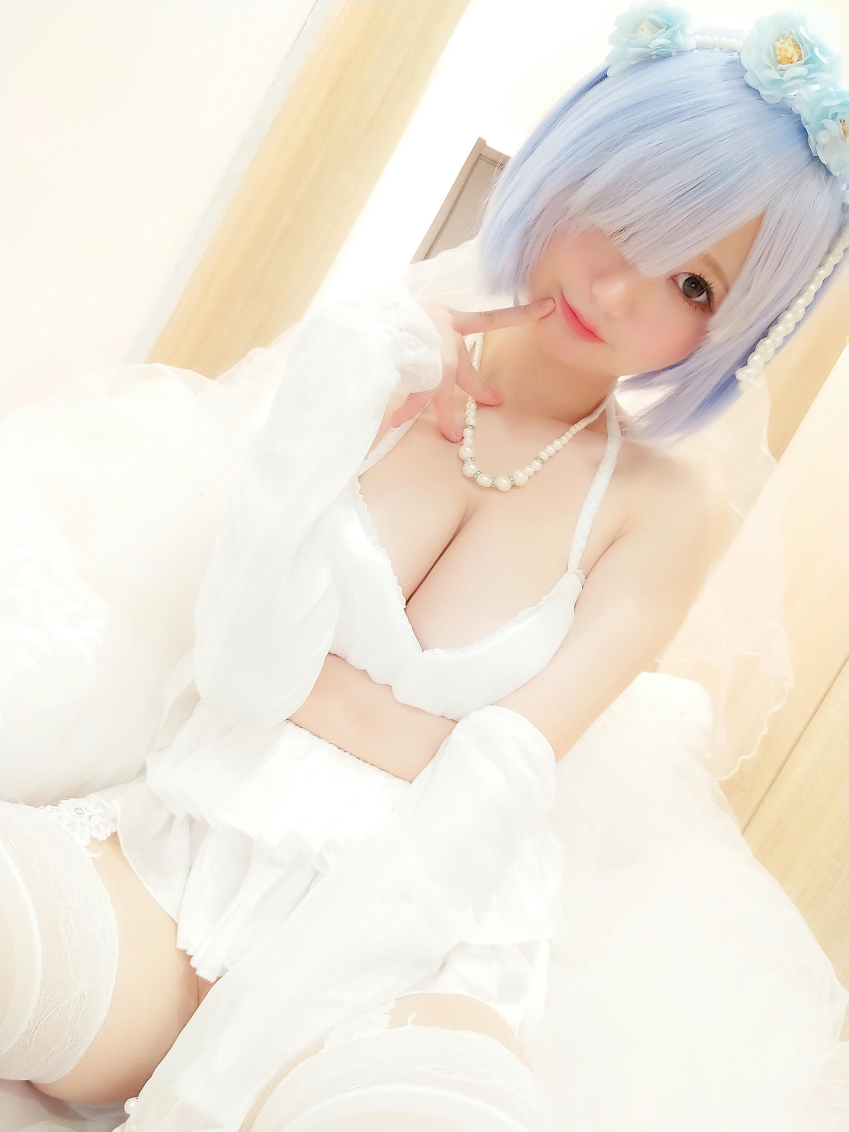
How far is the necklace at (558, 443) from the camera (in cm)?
68.0
